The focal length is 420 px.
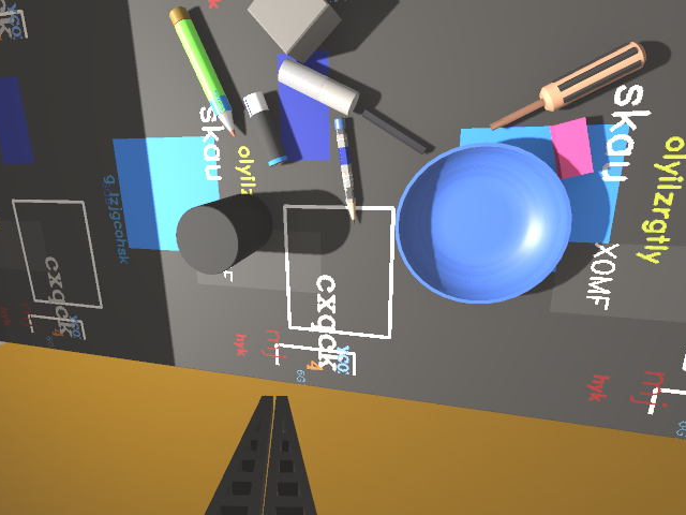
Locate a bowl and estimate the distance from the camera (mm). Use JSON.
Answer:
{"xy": [483, 223], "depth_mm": 372}

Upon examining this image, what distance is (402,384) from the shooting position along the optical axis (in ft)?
1.429

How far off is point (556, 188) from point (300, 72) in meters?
0.226

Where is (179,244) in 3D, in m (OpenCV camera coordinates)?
(-0.144, -0.011, 0.353)

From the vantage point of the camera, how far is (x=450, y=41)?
1.123ft

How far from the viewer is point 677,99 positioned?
325mm

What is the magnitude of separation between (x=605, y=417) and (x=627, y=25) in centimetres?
32.8

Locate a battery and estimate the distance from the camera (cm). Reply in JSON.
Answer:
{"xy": [317, 86], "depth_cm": 35.1}

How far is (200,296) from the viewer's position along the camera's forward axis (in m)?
0.458

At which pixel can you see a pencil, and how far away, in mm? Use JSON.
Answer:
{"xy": [345, 165], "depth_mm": 377}

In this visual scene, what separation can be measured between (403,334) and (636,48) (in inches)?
11.28

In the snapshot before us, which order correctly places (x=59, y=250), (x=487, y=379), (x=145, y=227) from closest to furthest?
(x=487, y=379)
(x=145, y=227)
(x=59, y=250)

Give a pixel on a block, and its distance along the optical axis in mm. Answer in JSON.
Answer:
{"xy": [571, 148], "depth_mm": 335}

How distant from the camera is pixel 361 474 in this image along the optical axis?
1.636 metres

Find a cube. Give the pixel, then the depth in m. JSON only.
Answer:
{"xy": [296, 24], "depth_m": 0.317}

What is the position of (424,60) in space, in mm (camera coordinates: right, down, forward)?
(66, -162, 350)

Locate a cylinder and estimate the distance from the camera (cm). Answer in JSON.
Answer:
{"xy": [223, 232], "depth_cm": 34.1}

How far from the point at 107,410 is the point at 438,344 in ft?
6.433

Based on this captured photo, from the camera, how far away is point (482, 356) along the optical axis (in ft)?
1.343

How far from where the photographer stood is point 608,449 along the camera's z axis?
140.1cm

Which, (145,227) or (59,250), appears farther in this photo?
(59,250)

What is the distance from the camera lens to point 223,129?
400 mm
